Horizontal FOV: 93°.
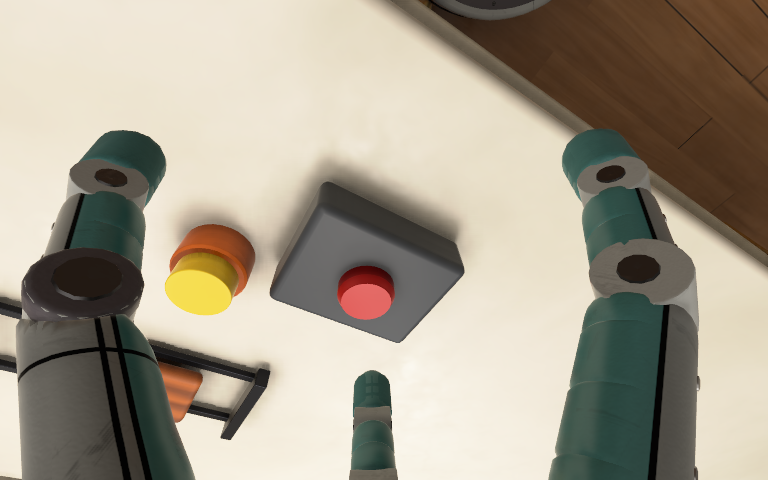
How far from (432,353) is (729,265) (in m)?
0.351

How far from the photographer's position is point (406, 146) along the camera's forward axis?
12.35 inches

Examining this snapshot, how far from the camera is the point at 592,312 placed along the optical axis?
0.203 ft

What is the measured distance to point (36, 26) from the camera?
252mm

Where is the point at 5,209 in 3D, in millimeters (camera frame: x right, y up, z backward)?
(-343, 28, -333)

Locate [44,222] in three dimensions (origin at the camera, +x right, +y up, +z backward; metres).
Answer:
(-0.317, 0.016, -0.343)

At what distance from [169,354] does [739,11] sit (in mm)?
1654

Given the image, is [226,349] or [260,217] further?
[226,349]

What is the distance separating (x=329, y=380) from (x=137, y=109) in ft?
1.268

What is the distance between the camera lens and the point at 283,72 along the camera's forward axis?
0.276m

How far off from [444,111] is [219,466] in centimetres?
69.4

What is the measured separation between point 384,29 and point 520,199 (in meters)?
0.192

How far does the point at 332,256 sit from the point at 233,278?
0.096 meters

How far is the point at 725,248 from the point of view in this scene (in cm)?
39.7

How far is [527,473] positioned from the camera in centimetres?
71.0

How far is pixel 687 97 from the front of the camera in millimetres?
1215

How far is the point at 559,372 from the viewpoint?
51.7 centimetres

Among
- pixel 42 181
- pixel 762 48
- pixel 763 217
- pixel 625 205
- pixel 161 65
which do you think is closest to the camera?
pixel 625 205

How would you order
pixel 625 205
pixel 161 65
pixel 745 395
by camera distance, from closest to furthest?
pixel 625 205
pixel 161 65
pixel 745 395

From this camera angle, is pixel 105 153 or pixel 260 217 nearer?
pixel 105 153

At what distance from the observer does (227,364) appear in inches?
18.77

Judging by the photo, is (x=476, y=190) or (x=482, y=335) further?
(x=482, y=335)

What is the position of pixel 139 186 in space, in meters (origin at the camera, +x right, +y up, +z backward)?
(-0.053, 0.012, -0.079)
